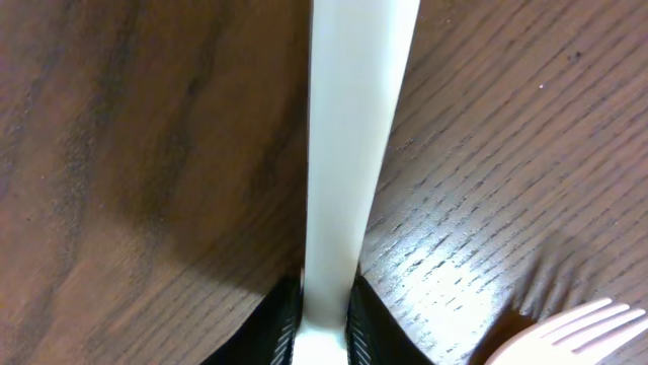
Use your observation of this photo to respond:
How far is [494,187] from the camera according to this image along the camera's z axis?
0.084 m

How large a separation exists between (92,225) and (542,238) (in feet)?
0.408

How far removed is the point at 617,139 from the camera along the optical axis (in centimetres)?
7.9

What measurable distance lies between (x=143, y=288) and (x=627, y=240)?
137 mm

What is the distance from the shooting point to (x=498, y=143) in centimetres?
8.1

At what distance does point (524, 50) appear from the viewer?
74mm

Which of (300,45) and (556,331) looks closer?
(300,45)

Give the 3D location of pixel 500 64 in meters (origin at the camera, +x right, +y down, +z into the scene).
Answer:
(0.041, -0.027, 0.075)

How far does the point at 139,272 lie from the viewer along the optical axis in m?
0.096

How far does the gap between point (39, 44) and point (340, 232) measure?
0.284 ft

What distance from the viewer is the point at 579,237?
0.088 metres

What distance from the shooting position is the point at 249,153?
0.084 metres

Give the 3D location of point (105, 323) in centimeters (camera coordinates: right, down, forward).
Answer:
(-6.8, 4.5, 10.2)

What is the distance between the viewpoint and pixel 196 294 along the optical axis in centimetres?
9.8

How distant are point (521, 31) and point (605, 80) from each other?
0.023 metres

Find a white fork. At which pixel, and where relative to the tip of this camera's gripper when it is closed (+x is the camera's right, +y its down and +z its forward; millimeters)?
[348,132], offset (7, -47, -14)
